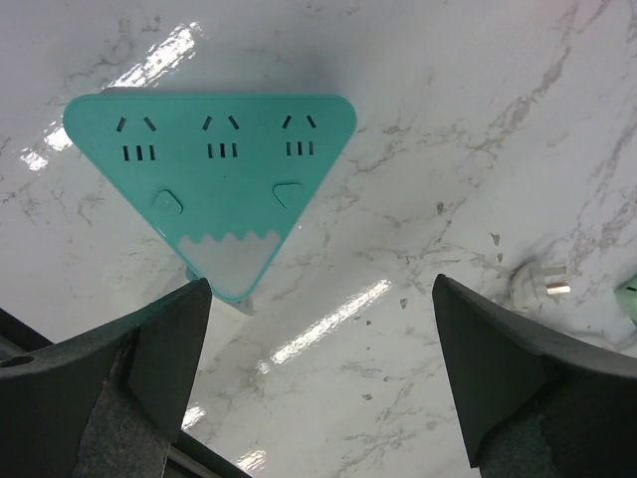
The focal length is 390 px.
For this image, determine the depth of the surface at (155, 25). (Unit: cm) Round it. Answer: 21 cm.
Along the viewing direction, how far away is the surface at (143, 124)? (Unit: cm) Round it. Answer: 20 cm.
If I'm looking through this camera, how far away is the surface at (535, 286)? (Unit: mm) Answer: 314 mm.
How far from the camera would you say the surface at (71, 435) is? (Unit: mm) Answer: 68 mm.
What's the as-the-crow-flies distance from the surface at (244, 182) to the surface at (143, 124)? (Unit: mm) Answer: 57 mm.
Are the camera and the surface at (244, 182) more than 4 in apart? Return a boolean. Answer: True
